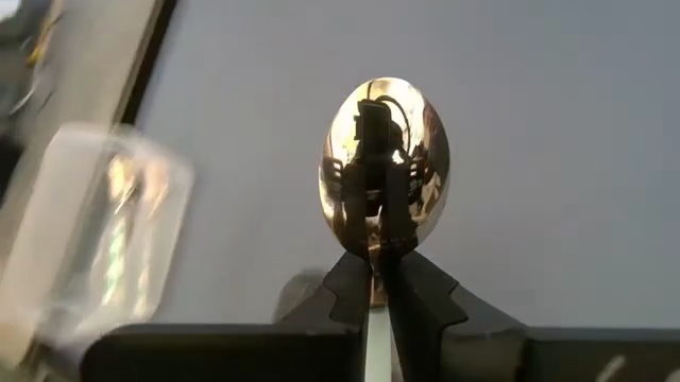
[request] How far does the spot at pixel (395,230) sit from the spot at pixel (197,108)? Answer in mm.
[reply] 368 millimetres
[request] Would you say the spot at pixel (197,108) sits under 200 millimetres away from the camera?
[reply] no
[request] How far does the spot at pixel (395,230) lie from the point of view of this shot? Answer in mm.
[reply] 93 millimetres
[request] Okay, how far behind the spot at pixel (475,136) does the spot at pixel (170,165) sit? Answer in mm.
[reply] 93 millimetres
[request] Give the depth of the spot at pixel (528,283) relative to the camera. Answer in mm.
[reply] 237 millimetres
